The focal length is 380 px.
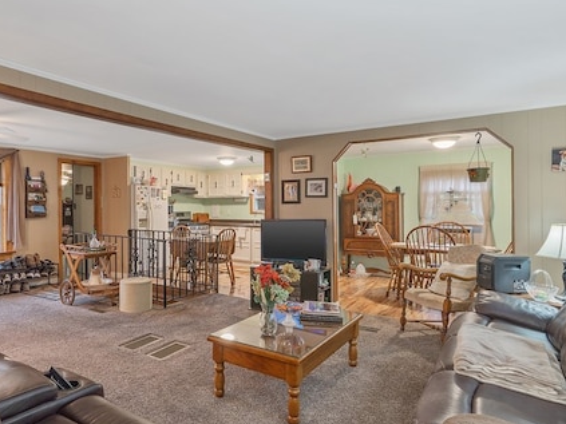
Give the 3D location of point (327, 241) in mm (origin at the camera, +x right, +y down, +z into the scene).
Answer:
(537, 380, 5152)

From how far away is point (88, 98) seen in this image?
2913mm

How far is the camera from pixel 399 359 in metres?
3.45

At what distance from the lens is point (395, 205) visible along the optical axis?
7.23 meters

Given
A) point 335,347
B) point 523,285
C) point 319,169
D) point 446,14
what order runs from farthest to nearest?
point 319,169 → point 523,285 → point 335,347 → point 446,14

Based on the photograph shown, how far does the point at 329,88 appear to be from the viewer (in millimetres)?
3290

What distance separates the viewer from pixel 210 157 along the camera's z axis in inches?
286

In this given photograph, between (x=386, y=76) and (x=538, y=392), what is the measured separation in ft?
7.11

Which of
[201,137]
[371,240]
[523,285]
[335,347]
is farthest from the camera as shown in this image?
[371,240]

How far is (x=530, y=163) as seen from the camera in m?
4.31

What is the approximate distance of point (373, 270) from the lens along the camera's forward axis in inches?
297

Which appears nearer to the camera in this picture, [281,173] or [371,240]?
[281,173]

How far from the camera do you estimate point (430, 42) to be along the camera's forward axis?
2.41 meters

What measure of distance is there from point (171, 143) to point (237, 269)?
324 centimetres

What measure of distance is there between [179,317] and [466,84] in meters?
3.66

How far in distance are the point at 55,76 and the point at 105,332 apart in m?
2.56

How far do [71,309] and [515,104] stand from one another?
5461mm

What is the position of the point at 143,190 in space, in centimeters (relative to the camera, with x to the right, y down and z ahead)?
(-270, -41, 707)

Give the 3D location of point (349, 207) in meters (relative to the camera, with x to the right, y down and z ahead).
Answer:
(1.20, -0.08, 7.51)

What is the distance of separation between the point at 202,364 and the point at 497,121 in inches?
152

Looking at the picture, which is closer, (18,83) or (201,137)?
(18,83)

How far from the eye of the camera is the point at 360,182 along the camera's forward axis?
7856 millimetres

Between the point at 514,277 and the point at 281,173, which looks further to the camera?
the point at 281,173
